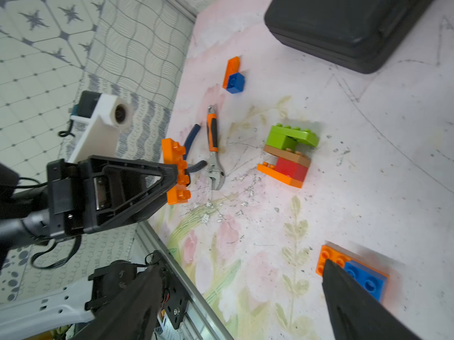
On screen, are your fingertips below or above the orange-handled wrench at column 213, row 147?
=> In the picture, the fingertips are below the orange-handled wrench at column 213, row 147.
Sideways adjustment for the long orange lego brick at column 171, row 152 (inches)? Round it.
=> Should be 3 in to the left.
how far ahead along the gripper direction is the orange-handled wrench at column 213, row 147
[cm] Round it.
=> Roughly 33 cm.
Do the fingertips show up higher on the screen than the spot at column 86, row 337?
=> Yes.
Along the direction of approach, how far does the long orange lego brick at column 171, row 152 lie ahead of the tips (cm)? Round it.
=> 12 cm along the approach axis.
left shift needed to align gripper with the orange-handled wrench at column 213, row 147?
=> Yes.
